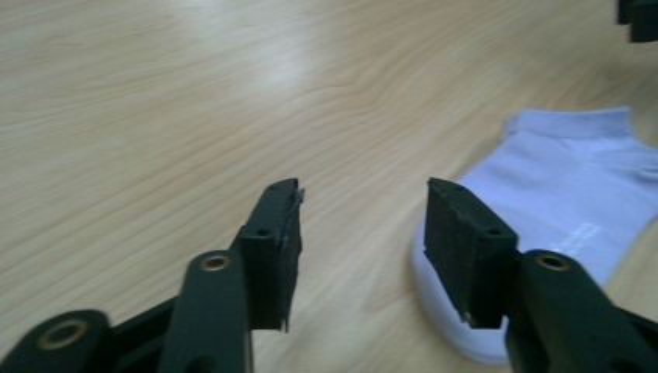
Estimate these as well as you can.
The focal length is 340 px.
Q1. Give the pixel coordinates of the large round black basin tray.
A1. not visible

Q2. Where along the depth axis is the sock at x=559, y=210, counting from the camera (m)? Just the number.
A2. 0.185

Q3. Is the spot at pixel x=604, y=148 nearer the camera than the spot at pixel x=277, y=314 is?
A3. no

